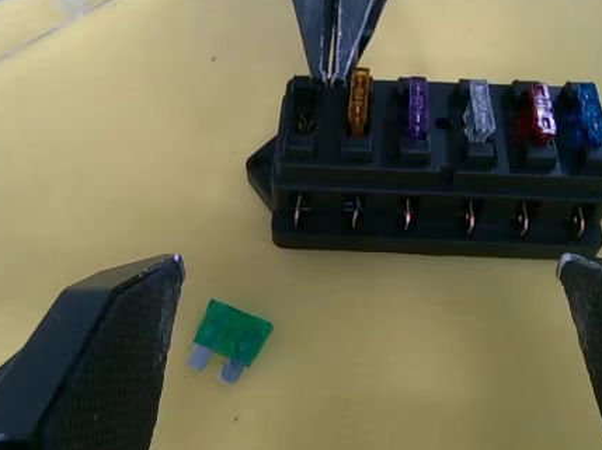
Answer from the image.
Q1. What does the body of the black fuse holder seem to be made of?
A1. It seems to be made of hard plastic.

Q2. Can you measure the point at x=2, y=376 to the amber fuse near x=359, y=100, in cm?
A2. 11.5 cm

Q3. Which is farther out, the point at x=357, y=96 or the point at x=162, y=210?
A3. the point at x=162, y=210

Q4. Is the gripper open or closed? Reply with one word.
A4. Open

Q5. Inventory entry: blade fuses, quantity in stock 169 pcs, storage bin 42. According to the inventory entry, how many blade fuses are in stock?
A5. 169 pcs

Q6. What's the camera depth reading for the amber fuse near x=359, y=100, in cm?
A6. 15.4 cm

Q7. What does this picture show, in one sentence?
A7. A gripper is over a pale yellowish surface with a black fuse block holding a row of colourful blade fuses, and a loose green fuse lies nearby.

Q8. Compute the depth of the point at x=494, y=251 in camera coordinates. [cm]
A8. 16.8 cm

